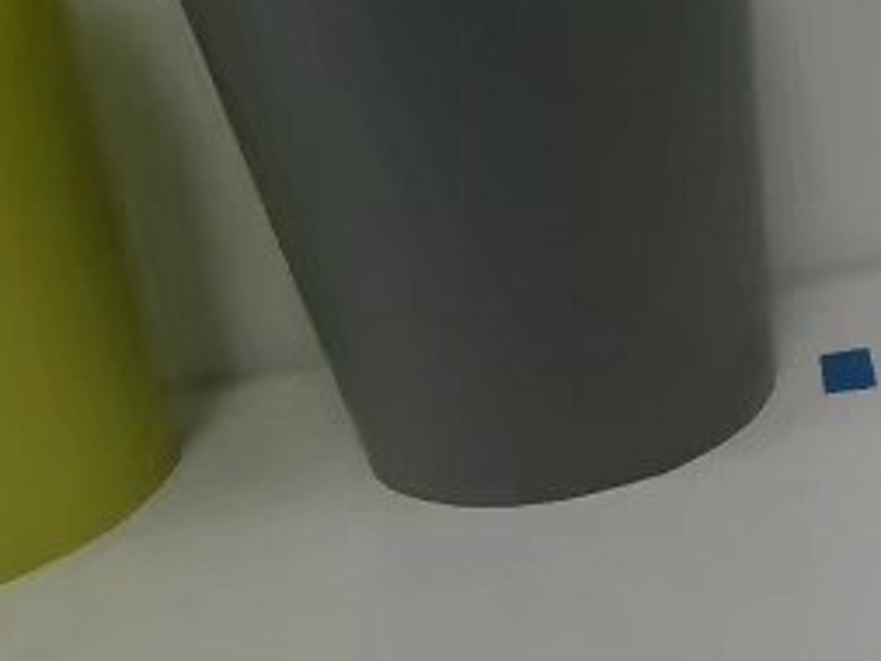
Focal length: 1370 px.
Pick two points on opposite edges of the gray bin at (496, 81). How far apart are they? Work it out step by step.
Real span ≈ 16.4 cm
Opposite edges: (250, 168), (749, 68)
Apparent span = √((749 - 250)² + (168 - 68)²) = 509 px
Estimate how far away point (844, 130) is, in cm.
58.3
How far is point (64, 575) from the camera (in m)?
0.479
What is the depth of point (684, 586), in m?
0.393
